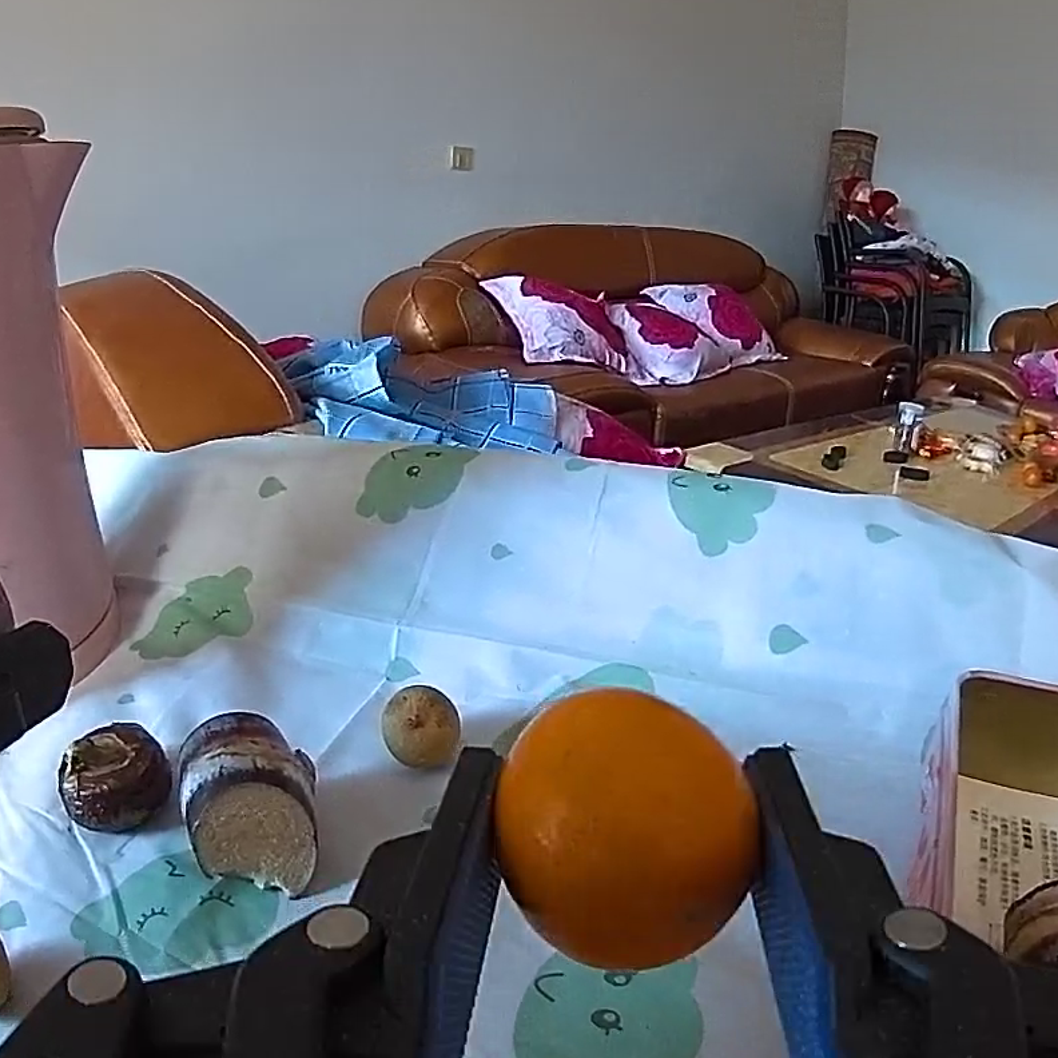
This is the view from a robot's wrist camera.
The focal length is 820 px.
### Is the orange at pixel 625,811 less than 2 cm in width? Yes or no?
no

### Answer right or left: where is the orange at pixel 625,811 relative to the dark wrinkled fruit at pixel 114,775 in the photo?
right

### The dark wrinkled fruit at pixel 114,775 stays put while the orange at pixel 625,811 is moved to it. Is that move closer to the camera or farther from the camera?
farther

